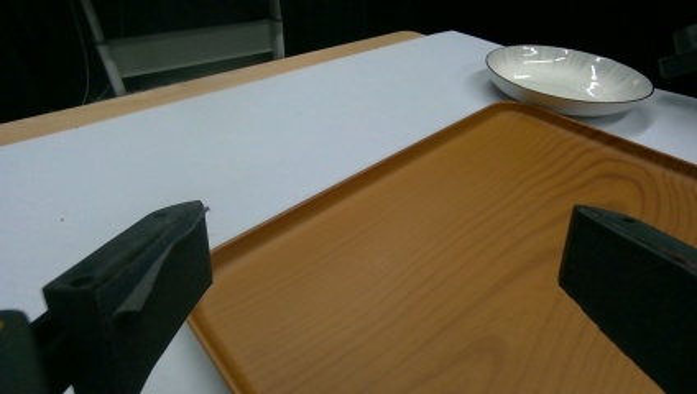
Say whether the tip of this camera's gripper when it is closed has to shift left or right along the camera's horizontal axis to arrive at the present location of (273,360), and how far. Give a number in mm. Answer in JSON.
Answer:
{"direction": "left", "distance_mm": 46}

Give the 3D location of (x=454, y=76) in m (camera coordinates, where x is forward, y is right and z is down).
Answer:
(0.478, 0.142, -0.163)

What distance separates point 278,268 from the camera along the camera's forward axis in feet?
0.71

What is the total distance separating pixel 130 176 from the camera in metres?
0.28

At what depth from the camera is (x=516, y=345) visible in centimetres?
18.3

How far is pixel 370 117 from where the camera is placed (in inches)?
14.74

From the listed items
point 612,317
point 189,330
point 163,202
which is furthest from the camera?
point 163,202

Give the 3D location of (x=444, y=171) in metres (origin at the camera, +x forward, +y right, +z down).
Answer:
(0.300, 0.080, -0.022)

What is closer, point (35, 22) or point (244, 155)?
point (244, 155)

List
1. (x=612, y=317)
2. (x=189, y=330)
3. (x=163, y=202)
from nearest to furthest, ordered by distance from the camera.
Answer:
(x=612, y=317), (x=189, y=330), (x=163, y=202)

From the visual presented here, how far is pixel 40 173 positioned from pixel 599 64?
605mm

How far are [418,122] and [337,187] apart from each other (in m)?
0.15

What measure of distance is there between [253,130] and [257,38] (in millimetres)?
1490

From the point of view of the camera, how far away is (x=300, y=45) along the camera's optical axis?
1.67 metres

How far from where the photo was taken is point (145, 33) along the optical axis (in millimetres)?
1400

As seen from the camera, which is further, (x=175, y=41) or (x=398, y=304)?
(x=175, y=41)

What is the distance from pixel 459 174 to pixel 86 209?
0.931 ft

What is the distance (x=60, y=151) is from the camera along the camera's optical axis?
0.30m

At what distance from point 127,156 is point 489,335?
30.6 centimetres

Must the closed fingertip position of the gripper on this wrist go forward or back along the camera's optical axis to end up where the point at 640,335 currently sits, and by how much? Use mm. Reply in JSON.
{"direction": "back", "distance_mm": 46}

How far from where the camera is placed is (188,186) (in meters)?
0.28

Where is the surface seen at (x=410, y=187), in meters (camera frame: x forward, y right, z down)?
(0.281, 0.048, -0.007)

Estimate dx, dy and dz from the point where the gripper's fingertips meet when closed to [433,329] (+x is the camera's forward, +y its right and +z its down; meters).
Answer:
(0.076, 0.035, 0.063)

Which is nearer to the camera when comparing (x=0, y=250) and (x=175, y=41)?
(x=0, y=250)

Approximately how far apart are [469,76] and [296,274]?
39.2cm

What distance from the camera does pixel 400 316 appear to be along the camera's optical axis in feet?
0.64

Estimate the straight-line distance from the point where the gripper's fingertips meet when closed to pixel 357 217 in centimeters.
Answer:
13.9
